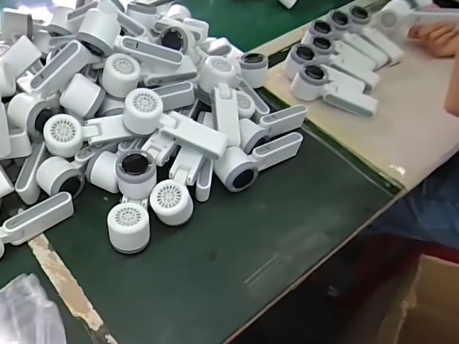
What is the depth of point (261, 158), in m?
0.61
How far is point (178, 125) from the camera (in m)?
0.56
